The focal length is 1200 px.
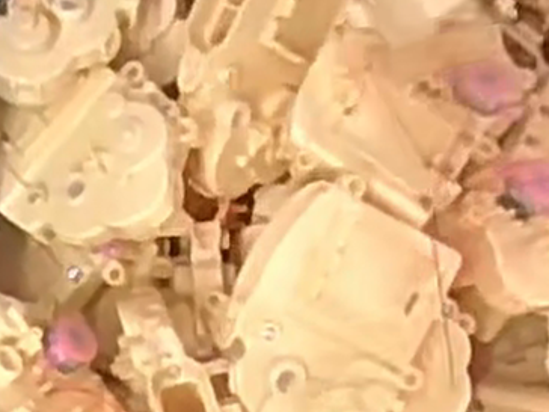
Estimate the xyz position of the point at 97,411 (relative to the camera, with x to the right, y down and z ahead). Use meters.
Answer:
(-0.066, 0.076, 0.440)

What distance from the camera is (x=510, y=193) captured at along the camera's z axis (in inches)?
18.60

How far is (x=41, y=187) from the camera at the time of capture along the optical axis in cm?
44.2

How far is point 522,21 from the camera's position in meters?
0.514

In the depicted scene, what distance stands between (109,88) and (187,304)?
0.304 feet

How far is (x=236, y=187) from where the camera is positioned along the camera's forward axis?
47.6 centimetres

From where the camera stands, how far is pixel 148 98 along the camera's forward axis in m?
0.443

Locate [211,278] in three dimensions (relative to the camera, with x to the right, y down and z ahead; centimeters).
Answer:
(-2.5, 2.9, 47.9)

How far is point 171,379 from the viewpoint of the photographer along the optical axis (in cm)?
43.5

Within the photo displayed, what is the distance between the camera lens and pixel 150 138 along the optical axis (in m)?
0.426

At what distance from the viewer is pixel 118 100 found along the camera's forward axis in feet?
1.421

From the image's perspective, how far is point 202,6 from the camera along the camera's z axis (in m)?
0.453

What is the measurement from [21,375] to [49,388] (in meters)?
0.012

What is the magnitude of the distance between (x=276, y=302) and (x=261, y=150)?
0.073m

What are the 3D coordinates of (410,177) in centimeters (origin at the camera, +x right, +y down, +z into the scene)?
(4.9, -1.0, 45.3)

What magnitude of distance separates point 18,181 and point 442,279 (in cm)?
15.8
